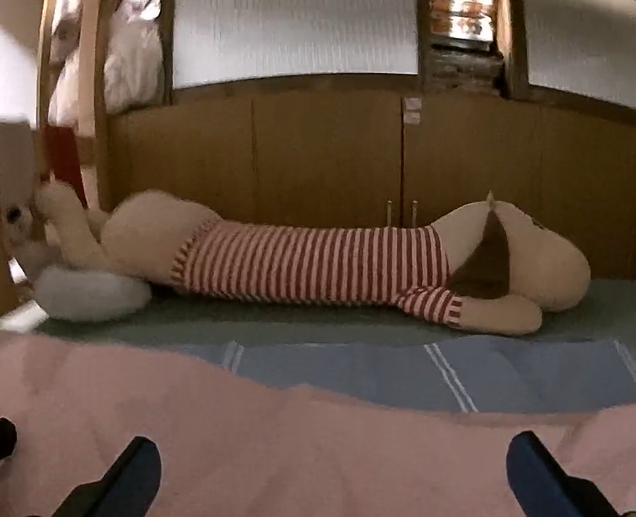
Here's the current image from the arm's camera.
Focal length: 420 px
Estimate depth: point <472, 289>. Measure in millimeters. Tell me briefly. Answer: Point <472, 289> sits 714 millimeters from the camera.
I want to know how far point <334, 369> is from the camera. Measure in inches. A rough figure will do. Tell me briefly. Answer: Point <334, 369> has a depth from the camera of 22 inches.
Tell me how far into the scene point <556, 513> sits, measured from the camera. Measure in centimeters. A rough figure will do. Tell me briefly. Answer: The range from the camera to point <556, 513> is 7 centimeters.
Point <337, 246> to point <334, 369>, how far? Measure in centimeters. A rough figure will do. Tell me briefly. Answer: The distance from point <337, 246> to point <334, 369> is 30 centimeters.
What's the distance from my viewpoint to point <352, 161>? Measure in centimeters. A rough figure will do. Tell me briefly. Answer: From the viewpoint of this photo, point <352, 161> is 105 centimeters away.
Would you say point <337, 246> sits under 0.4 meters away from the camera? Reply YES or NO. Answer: NO.
